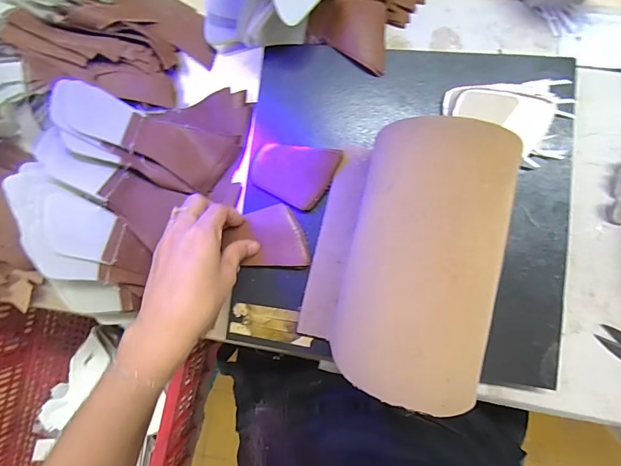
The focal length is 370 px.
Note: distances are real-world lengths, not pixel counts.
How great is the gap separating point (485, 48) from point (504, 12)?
0.042 metres

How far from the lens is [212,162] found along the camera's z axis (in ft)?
1.261

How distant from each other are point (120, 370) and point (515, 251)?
0.342 m

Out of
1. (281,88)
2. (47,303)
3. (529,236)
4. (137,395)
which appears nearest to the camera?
(137,395)

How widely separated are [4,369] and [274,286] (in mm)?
720

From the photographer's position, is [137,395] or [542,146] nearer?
[137,395]

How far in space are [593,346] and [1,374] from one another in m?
0.978

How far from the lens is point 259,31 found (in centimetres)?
34.5

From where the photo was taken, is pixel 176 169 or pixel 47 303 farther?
pixel 47 303

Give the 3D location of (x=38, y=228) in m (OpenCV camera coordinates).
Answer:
(-0.234, -0.004, 0.322)

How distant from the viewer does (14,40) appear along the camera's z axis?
0.376 metres

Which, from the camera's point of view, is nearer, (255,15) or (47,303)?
(255,15)

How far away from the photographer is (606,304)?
35.2cm

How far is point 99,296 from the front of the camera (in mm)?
372

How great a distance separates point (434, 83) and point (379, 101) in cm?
5.4

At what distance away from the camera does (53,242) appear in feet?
1.069

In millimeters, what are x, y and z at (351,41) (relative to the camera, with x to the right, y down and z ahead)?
(40, -189, 368)

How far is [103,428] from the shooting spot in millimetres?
267

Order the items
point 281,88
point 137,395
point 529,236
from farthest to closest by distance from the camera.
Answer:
point 281,88, point 529,236, point 137,395

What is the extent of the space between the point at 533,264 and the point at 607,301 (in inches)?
3.32

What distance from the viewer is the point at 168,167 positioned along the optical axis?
1.183ft

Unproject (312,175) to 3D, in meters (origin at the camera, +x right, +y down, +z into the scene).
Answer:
(0.002, -0.055, 0.353)

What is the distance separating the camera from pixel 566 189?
1.109ft
